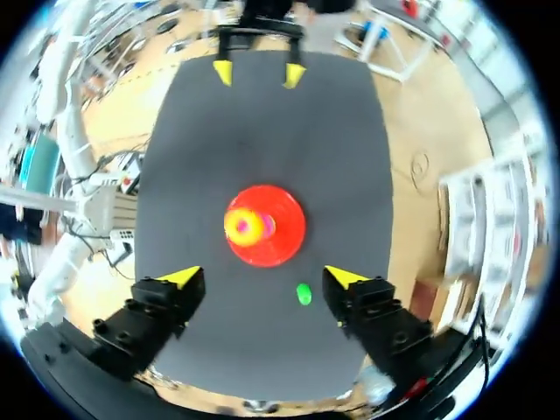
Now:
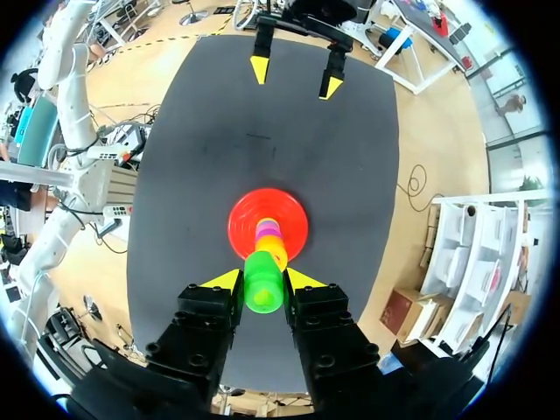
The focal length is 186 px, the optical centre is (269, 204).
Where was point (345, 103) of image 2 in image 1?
[322, 96]
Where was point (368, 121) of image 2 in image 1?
[348, 107]
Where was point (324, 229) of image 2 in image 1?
[322, 220]
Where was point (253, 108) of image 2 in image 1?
[235, 117]
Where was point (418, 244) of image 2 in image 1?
[433, 229]
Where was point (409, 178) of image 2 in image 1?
[410, 165]
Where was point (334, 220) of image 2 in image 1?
[331, 210]
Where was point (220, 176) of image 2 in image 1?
[213, 183]
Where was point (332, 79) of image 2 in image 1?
[289, 66]
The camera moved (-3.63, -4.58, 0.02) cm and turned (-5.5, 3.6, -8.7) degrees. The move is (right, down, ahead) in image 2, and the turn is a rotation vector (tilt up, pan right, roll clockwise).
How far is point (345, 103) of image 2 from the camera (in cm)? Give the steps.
Same point in image 1: (322, 96)
Lens distortion: too large to triangulate
Depth by eye ≈ 41.3 cm
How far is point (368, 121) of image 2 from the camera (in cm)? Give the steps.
Same point in image 1: (348, 107)
Lens distortion: too large to triangulate
Depth by eye ≈ 41.5 cm
